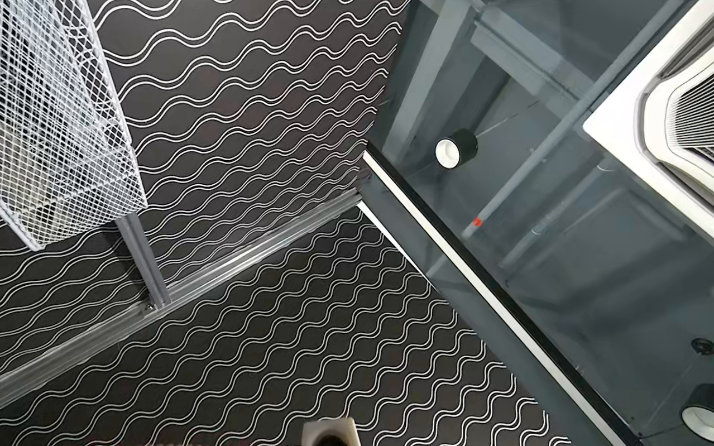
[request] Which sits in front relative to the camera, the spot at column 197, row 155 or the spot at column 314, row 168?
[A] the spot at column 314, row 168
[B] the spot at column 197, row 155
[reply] [B]
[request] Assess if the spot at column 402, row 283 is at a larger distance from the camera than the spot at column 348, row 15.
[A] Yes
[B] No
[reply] [A]
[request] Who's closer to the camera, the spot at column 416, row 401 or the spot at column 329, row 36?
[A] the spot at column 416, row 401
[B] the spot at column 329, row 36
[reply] [B]
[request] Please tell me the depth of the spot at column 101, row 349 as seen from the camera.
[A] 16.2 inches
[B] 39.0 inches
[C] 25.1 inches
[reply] [C]
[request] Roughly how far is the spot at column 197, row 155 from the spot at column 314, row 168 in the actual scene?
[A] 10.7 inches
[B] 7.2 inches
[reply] [A]
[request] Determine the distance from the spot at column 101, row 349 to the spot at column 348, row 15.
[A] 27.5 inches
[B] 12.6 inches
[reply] [A]
